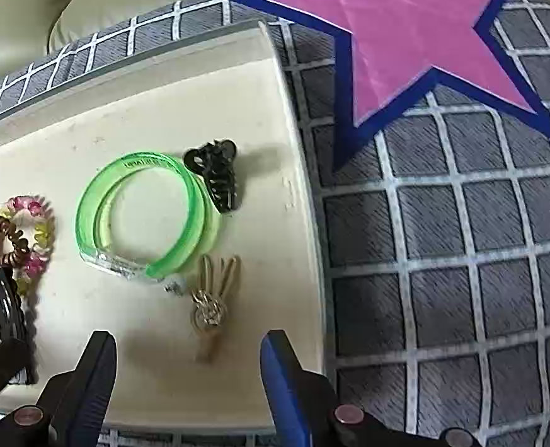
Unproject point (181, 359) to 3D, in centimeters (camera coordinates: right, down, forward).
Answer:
(-4.6, 7.0, 18.6)

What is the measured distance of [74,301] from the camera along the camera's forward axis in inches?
8.09

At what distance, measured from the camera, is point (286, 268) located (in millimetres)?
193

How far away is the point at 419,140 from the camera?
203 mm

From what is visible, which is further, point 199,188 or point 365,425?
point 199,188

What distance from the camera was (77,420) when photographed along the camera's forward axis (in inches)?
2.77

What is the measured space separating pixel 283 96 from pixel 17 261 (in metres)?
0.191

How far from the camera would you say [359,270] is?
188 mm

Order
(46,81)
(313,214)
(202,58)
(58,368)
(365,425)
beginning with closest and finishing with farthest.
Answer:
(365,425) → (313,214) → (58,368) → (202,58) → (46,81)

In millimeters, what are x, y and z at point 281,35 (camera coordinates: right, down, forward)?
(10, -126, 241)

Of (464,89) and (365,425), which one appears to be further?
(464,89)

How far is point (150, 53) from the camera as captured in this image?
216 millimetres

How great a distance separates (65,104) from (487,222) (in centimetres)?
28.0

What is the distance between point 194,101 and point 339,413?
0.678 ft

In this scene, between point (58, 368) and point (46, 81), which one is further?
point (46, 81)

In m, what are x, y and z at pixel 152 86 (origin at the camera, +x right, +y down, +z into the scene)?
(-0.079, -0.094, 0.242)

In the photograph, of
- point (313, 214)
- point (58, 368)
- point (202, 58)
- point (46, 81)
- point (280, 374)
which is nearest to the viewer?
point (280, 374)

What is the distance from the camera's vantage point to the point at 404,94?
0.700 ft

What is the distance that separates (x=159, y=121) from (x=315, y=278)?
0.475ft

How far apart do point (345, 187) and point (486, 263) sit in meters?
0.086

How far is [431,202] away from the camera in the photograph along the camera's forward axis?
193 mm

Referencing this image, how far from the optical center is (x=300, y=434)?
0.077 m

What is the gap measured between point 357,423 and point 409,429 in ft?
0.356
